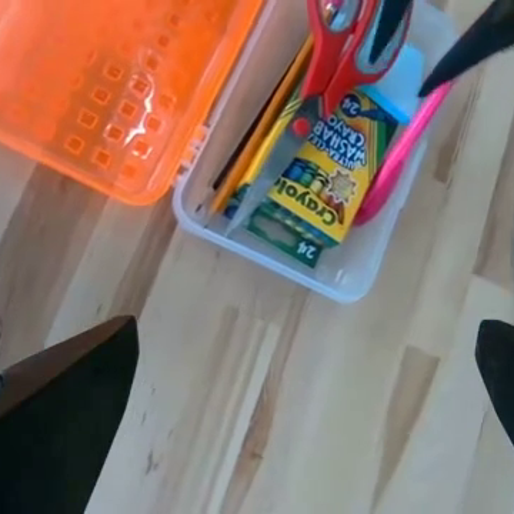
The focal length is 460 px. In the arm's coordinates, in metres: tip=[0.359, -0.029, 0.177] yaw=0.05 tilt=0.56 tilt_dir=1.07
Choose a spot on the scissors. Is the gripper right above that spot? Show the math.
Scissors: pixel (344, 70)
Where the gripper would land: (199, 327)
Offset right in the image: about 0.079 m
Offset up in the image: about 0.155 m
Image right, in the arm's axes = (cos(yaw), sin(yaw)) = (cos(0.05), sin(0.05)) = (0.999, 0.050)
Image up, in the arm's axes = (-sin(yaw), cos(yaw)) = (-0.050, 0.999)
Move = offset right * image right + offset up * image up = 0.079 * (0.999, 0.050) + 0.155 * (-0.050, 0.999) = (0.071, 0.159) m
Goal = tip + move = (0.359, -0.029) + (0.071, 0.159) = (0.430, 0.130) m
Distance to move = sqrt(0.071^2 + 0.159^2) = 0.174 m
Lined up (within 0.02 m)? 0.174 >= 0.02, so no
